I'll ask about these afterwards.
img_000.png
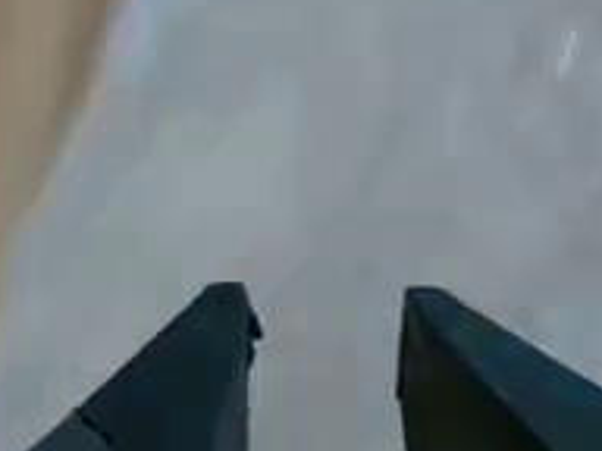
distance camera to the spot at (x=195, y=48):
17.6 centimetres
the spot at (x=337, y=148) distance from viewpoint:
17.3 centimetres
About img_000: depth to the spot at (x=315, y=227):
17.3 centimetres
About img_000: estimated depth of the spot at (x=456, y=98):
17.1 centimetres
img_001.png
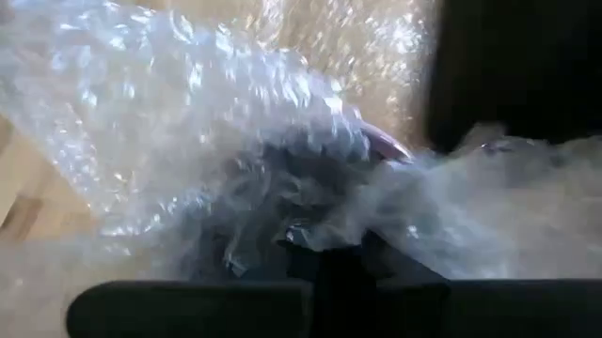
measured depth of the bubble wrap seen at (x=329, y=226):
8.8 centimetres
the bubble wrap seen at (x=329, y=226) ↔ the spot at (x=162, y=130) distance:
9.3 centimetres
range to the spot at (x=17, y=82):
13.4 centimetres
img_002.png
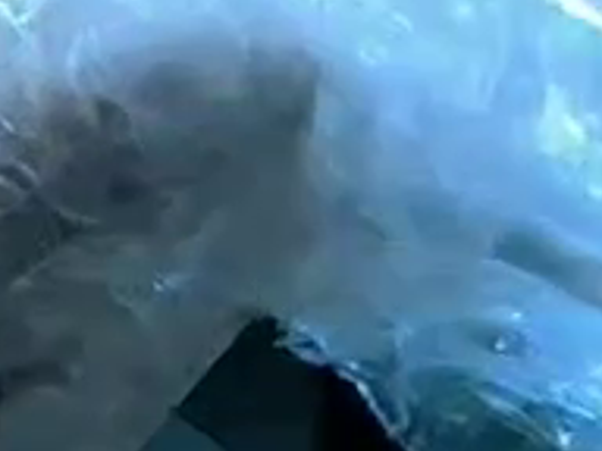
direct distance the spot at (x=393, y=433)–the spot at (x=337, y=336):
1.6 centimetres
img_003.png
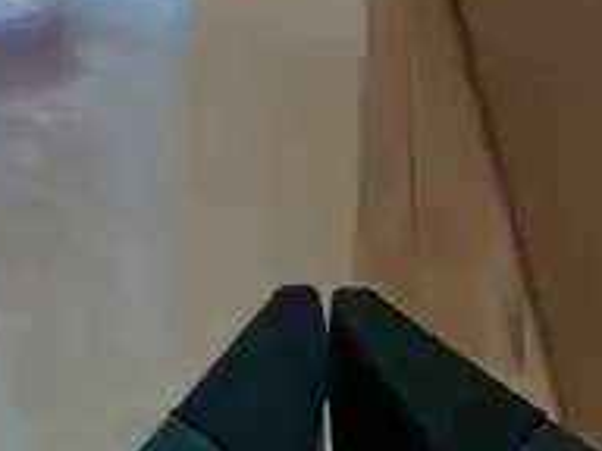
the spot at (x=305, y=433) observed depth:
7.3 centimetres
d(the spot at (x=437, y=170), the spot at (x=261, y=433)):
15.7 centimetres
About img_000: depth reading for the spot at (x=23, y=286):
17.7 centimetres
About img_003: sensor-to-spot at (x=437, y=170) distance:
22.4 centimetres
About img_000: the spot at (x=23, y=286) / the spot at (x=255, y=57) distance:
5.7 centimetres
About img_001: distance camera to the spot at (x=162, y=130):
13.7 centimetres
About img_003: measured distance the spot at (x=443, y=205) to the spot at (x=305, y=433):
15.5 centimetres
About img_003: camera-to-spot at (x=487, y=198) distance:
22.9 centimetres
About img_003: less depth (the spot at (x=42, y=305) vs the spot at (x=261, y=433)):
The spot at (x=261, y=433)
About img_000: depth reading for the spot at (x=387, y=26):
17.2 centimetres
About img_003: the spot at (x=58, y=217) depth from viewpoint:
18.5 centimetres
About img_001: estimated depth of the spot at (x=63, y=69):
13.7 centimetres
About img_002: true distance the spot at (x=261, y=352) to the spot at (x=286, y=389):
0.8 centimetres
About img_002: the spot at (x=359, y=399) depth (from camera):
8.6 centimetres
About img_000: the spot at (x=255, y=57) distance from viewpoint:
17.5 centimetres
